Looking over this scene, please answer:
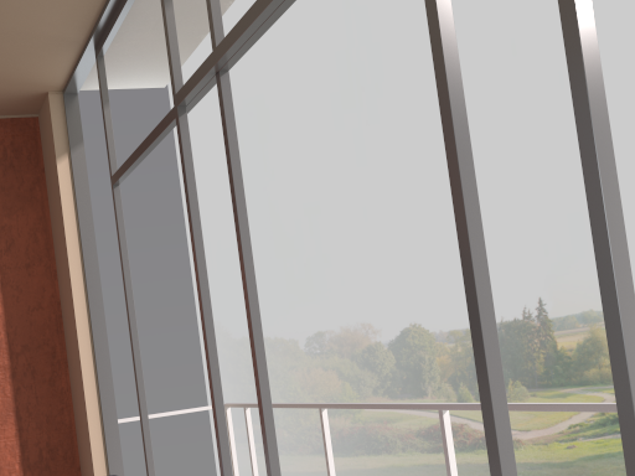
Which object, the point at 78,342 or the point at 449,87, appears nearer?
the point at 449,87

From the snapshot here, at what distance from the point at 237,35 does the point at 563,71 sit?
20.0 meters

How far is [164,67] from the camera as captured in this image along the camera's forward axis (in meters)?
6.74

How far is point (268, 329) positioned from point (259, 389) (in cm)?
2079

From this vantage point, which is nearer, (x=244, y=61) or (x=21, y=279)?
(x=21, y=279)

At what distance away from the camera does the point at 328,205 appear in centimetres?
2424

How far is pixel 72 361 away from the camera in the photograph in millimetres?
7108

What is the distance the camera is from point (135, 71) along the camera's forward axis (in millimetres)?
6740

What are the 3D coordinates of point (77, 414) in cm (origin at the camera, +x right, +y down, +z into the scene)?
(-155, 115, 713)

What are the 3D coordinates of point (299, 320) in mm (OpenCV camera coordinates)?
(-396, 1828, 24319)

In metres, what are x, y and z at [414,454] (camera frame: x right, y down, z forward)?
(2.08, 4.63, 23.30)

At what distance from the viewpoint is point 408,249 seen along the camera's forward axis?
77.3ft

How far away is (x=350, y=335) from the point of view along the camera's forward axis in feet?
78.4

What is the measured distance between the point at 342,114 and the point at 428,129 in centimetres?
197

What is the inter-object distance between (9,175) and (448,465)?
429 centimetres

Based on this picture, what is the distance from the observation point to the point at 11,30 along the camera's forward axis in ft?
18.7

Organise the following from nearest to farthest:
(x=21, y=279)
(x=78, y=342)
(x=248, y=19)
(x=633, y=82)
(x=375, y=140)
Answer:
1. (x=248, y=19)
2. (x=78, y=342)
3. (x=21, y=279)
4. (x=633, y=82)
5. (x=375, y=140)

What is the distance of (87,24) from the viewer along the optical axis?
5737 millimetres

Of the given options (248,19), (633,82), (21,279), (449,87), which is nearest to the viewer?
(449,87)

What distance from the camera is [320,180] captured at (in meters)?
24.3

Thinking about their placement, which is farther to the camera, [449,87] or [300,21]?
[300,21]

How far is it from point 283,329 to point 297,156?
12.6 ft

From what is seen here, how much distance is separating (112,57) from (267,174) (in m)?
18.4
